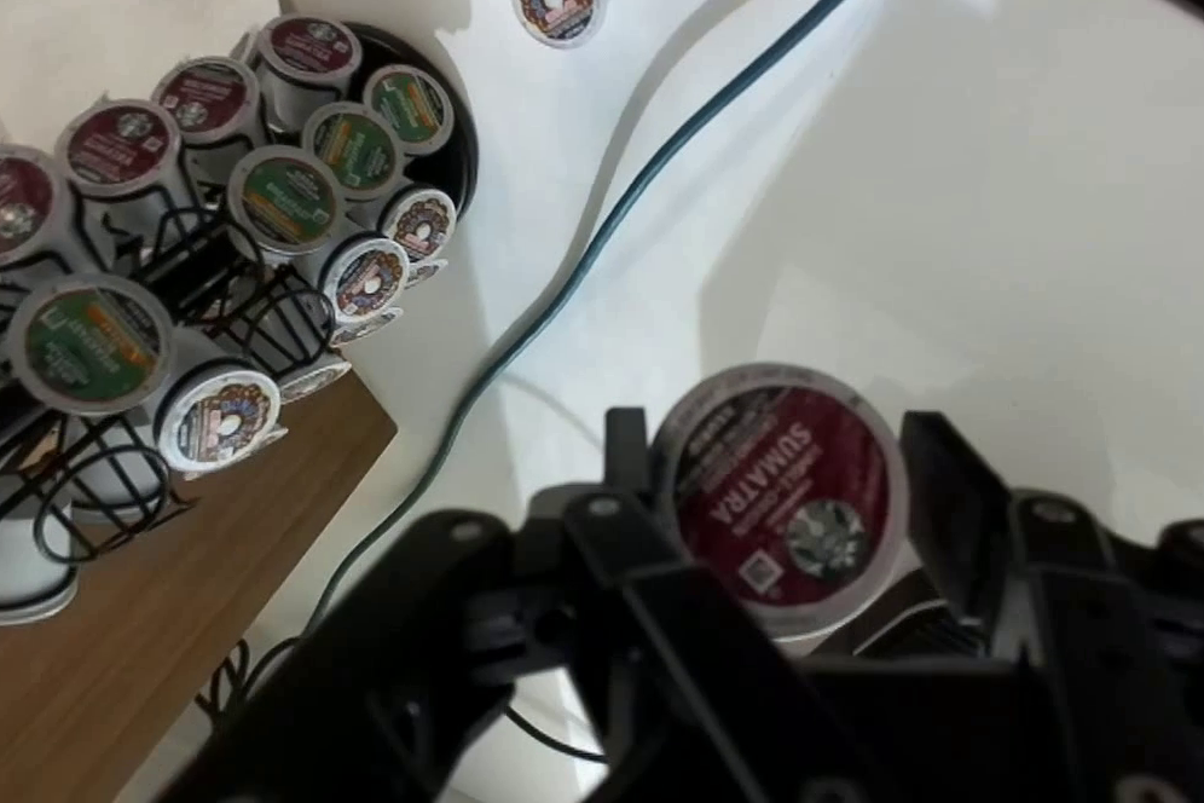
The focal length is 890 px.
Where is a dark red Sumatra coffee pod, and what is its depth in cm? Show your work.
Pixel: (782, 486)
Endpoints: (693, 390), (884, 585)
Size in the image = √((884 − 693)² + (585 − 390)²) = 273 px
Real size ≈ 4.7 cm
Depth = focal length × real size ÷ size in the image = 890 × 4.7 ÷ 273 = 15.3 cm
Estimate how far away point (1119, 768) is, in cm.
7.2
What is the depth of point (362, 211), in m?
0.441
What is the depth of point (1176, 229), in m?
0.450
